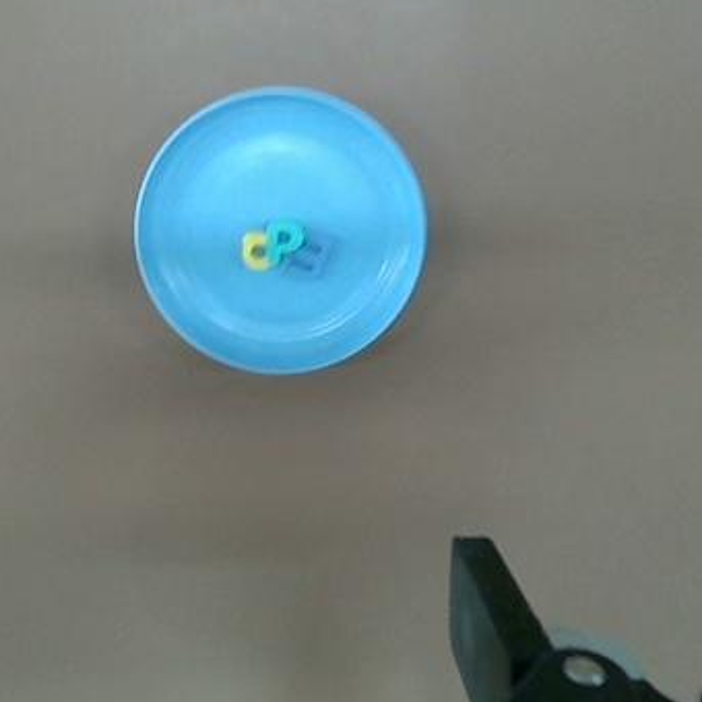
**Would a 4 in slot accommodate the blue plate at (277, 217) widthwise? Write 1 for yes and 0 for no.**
0

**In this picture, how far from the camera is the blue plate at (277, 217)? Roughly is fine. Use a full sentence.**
The blue plate at (277, 217) sits 22 in from the camera.

